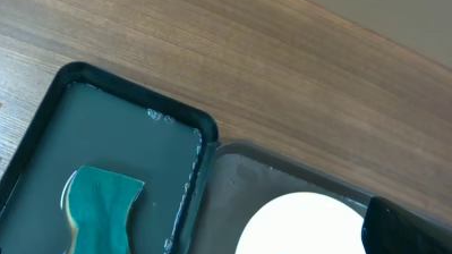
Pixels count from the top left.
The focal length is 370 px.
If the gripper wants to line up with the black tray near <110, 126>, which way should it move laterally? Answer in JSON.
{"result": "left"}
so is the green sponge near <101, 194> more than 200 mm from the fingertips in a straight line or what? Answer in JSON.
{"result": true}
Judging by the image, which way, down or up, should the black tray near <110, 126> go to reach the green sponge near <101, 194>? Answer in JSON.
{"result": "down"}
